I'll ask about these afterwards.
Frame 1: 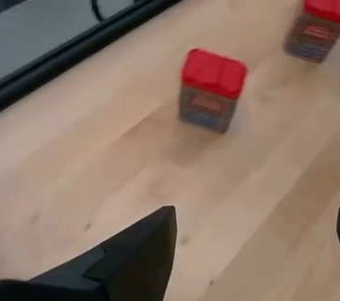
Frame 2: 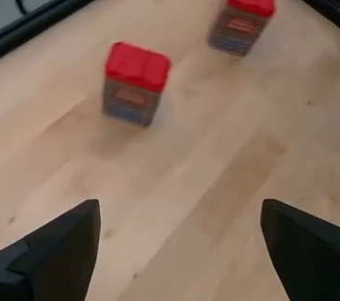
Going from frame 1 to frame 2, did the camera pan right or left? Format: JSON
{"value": "right"}
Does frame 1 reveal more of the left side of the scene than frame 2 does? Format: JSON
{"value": "yes"}
